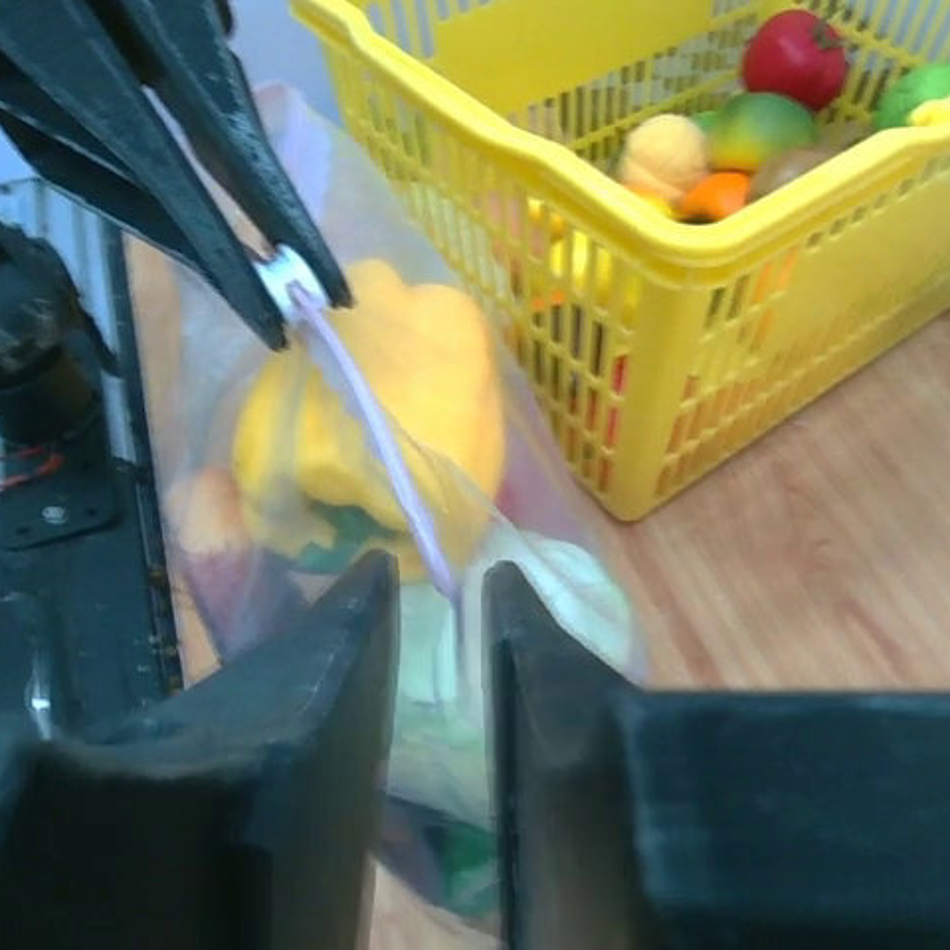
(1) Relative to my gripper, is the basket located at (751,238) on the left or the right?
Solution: I'd say right.
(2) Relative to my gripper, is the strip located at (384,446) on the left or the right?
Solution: I'd say left.
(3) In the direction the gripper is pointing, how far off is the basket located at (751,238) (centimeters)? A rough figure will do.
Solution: Still 17 centimeters.
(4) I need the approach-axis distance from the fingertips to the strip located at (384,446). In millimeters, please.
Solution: Roughly 30 millimeters.
